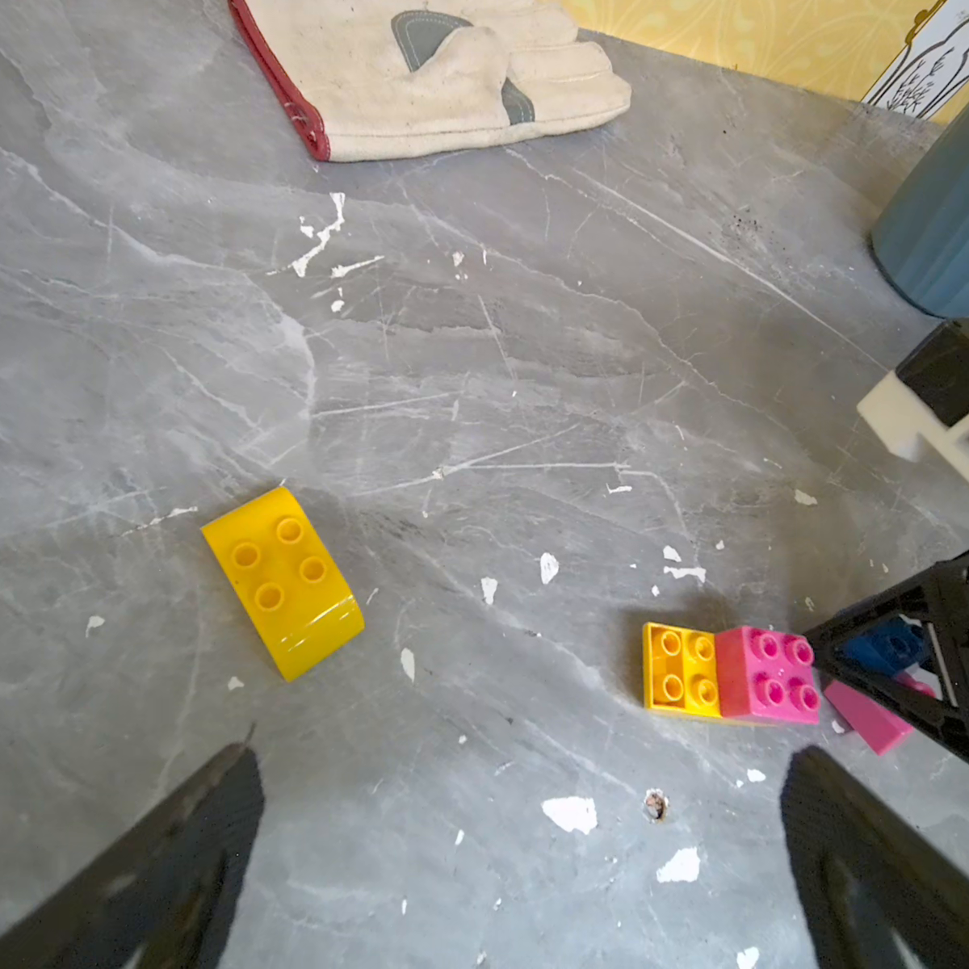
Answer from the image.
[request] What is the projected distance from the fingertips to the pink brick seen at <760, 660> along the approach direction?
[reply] approximately 9.5 cm
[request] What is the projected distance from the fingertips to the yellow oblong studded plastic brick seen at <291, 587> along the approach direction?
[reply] approximately 9.0 cm
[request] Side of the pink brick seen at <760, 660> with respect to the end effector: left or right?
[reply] right
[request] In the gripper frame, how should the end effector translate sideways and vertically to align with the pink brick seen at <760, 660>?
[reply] right by 9.6 cm, down by 7.0 cm
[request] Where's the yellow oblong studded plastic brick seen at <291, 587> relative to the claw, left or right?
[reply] left
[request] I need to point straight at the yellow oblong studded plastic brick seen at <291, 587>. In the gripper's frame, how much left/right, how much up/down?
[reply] left by 7.8 cm, down by 3.2 cm
